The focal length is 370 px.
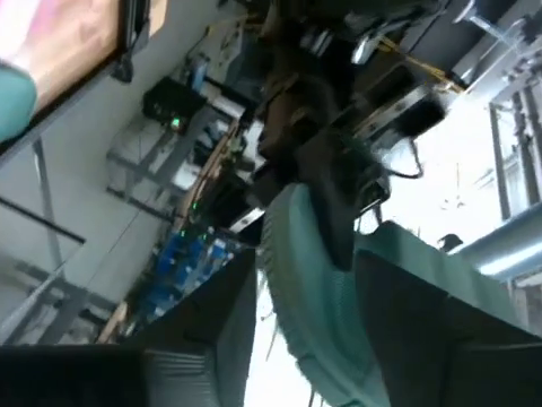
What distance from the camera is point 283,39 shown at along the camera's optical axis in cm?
32.4

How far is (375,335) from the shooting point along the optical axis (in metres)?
0.092

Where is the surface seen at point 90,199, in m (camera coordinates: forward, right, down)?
(3.348, -1.618, -0.036)

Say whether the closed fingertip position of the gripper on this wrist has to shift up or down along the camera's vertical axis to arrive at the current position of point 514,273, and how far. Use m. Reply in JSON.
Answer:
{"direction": "down", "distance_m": 0.440}

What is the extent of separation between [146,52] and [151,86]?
477 mm

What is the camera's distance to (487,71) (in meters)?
3.678

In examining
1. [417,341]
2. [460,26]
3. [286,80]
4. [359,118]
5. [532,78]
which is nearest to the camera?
[417,341]

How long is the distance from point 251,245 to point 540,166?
10.895 ft

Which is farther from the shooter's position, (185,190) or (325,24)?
(185,190)

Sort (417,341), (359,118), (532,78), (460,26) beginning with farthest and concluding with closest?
(460,26) → (532,78) → (359,118) → (417,341)

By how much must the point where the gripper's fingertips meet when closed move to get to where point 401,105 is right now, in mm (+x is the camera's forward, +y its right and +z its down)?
(104, 63, -75)

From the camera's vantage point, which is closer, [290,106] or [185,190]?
[290,106]

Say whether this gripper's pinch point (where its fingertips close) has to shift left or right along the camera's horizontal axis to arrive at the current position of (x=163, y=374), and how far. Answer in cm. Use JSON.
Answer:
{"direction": "left", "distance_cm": 2.4}

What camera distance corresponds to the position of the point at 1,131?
0.371 meters

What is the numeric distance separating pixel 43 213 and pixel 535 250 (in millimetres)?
3299

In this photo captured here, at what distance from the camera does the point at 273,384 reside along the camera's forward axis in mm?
4033

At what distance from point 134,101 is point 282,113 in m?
3.210

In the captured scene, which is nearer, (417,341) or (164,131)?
(417,341)

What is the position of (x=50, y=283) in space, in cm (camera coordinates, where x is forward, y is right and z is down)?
(303.2, -179.6, 64.8)

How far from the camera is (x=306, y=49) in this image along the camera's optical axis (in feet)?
1.071

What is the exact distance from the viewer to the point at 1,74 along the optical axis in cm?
33.2

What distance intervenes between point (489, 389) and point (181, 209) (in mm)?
3585

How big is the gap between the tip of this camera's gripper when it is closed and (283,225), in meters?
0.076

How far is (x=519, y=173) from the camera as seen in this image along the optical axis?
3.029 meters

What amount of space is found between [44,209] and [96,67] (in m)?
2.408

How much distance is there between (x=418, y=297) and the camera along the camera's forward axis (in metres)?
0.075

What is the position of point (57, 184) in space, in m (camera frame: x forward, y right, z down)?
(2.614, -1.502, -0.132)
